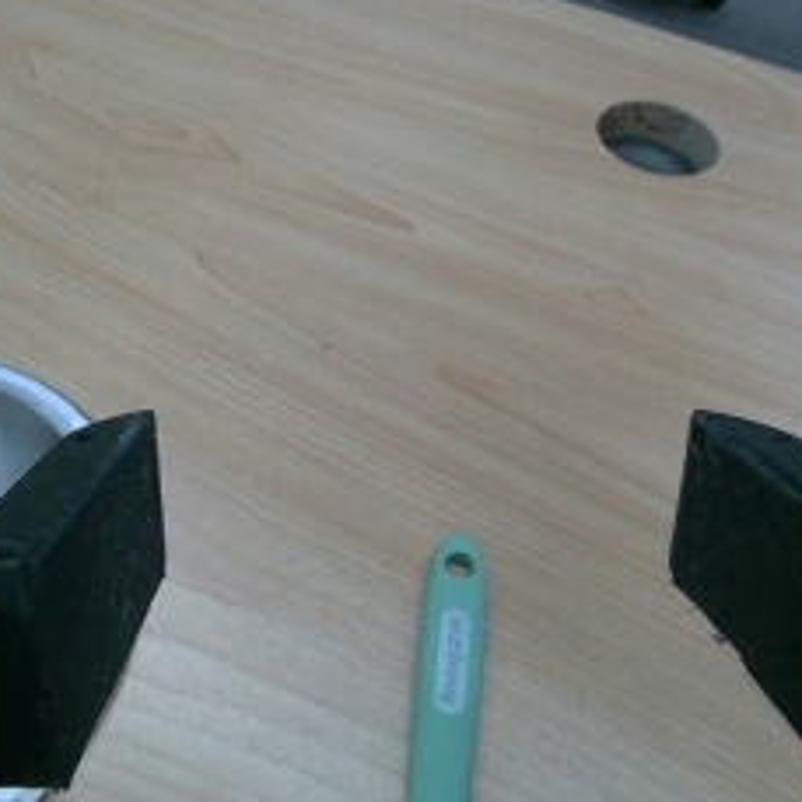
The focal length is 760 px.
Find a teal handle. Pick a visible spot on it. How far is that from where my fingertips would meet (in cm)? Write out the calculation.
Where the fingertips would meet: pixel (415, 467), depth ≈ 11.2 cm
Teal handle: pixel (453, 632), depth ≈ 17.8 cm
Ahead = object depth − fingertip depth = 17.8 − 11.2 = 6.6 cm
Right of the fingertips ≈ 1.4 cm
Down from the fingertips ≈ 4.3 cm
Straight-line distance = √(ahead² + right² + down²) = √(6.6² + 1.4² + 4.3²) = 8.0 cm
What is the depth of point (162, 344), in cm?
23.1
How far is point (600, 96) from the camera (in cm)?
32.0
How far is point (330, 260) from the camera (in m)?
0.26
